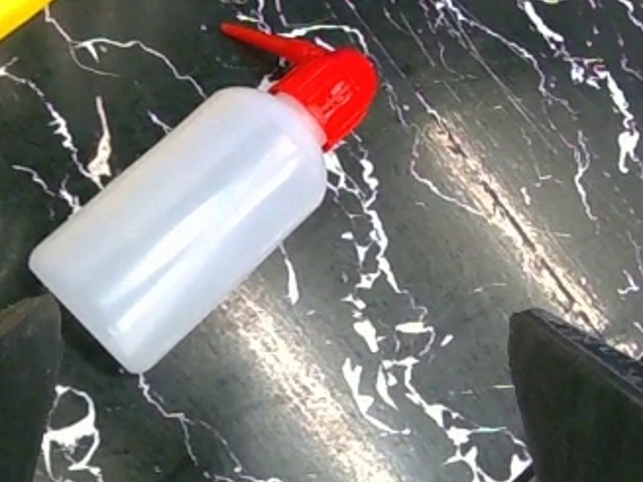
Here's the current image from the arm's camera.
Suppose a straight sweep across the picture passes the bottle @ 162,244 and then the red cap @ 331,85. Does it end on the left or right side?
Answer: right
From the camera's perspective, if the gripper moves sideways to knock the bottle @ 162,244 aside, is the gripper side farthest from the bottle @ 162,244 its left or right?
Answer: right
